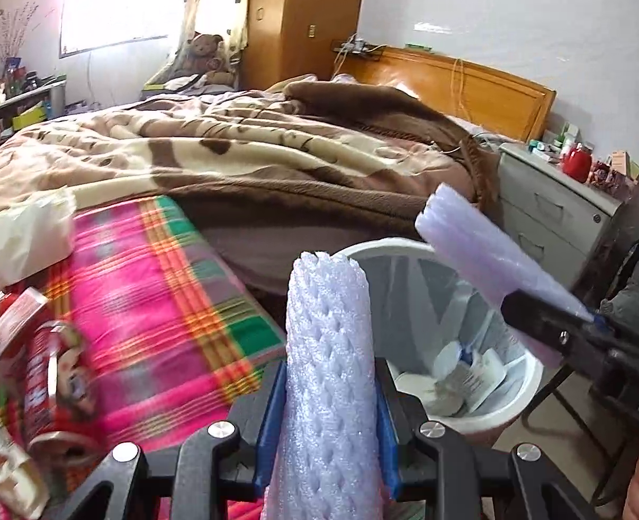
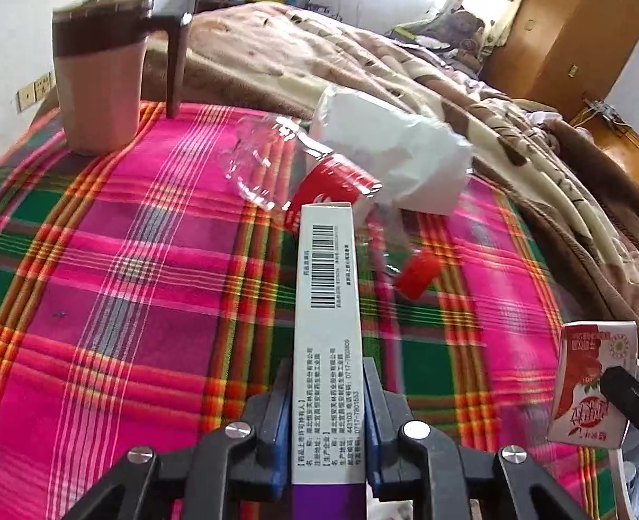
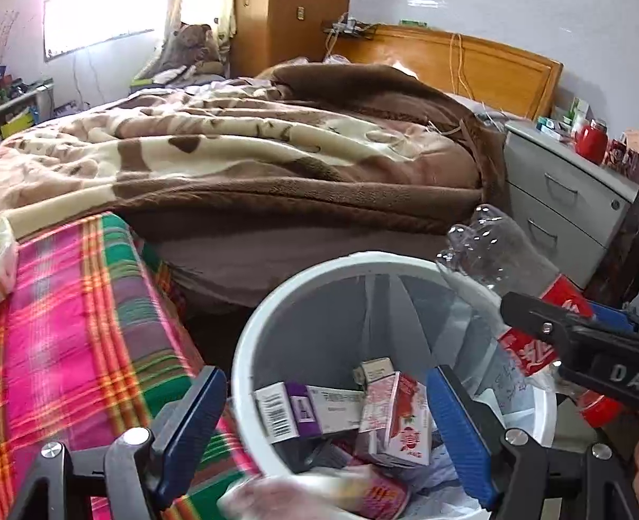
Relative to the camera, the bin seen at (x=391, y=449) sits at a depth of 0.193 m.
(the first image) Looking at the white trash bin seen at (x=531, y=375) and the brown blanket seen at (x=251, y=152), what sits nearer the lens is the white trash bin.
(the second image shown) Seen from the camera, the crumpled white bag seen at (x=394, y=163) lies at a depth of 0.235 m.
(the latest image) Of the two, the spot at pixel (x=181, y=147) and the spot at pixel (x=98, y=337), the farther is the spot at pixel (x=181, y=147).
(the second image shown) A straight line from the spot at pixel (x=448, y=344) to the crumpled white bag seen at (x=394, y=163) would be 0.136 m long.
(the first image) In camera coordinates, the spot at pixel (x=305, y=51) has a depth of 1.716 m.
